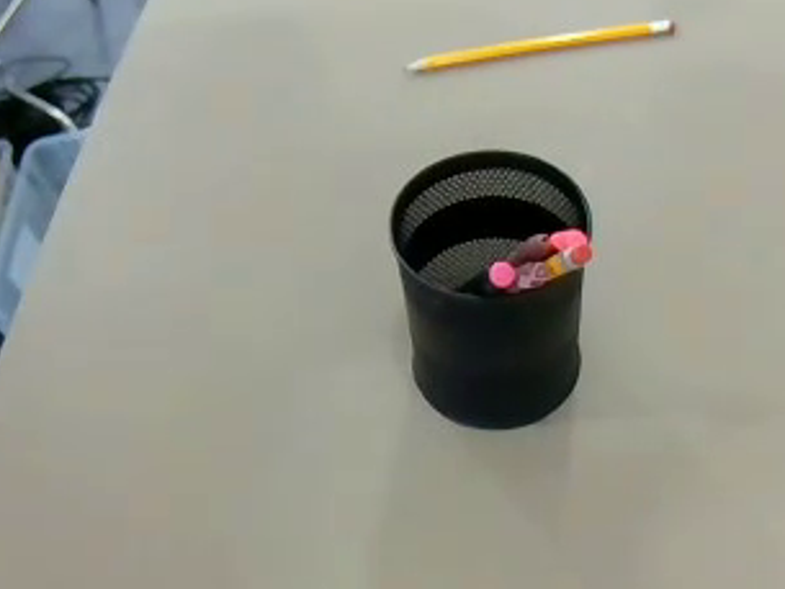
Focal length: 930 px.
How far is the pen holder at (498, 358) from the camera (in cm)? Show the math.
Actual size ≈ 12.5 cm
Edge pixels: (491, 153), (491, 428)
Size in pixels = 428 - 153 = 275 px
Depth = focal length × actual size / size in pixels = 930 × 12.5 / 275 = 42.3 cm
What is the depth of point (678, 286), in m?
0.456
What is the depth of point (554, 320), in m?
0.372
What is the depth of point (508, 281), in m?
0.331
